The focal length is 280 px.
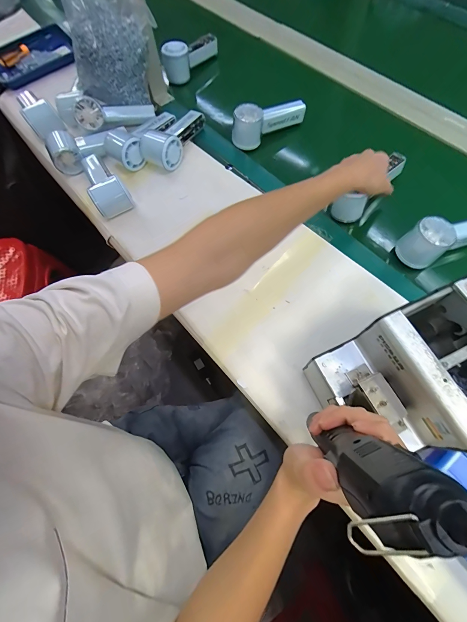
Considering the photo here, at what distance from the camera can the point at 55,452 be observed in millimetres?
220

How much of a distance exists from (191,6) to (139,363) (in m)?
1.031

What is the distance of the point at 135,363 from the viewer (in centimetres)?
110.3

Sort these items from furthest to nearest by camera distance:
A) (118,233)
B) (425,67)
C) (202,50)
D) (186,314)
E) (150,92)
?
(425,67), (202,50), (150,92), (118,233), (186,314)

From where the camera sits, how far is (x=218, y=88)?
0.733m

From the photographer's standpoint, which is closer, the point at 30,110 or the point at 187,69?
the point at 30,110

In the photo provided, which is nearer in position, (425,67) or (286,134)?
(286,134)

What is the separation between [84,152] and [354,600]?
3.796 feet

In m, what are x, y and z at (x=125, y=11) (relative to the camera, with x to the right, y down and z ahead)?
(-0.163, -0.452, 0.428)

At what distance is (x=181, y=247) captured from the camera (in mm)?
276

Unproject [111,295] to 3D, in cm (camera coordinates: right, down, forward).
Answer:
(-9.7, -1.2, 22.7)

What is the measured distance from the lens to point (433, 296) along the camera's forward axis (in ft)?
0.892

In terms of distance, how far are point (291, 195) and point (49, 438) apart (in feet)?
1.097

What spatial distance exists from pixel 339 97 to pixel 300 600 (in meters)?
1.457

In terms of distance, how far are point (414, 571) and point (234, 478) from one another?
0.233 meters

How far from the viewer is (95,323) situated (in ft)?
0.722

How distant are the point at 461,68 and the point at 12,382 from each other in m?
1.365

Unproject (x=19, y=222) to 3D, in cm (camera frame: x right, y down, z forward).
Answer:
(-67.5, -27.8, 89.4)

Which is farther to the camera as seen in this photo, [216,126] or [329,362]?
[216,126]

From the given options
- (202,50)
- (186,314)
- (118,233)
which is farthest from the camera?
(202,50)

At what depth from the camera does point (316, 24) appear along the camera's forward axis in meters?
0.970

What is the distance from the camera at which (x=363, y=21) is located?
0.872 metres

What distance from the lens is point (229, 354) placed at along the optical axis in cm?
41.2
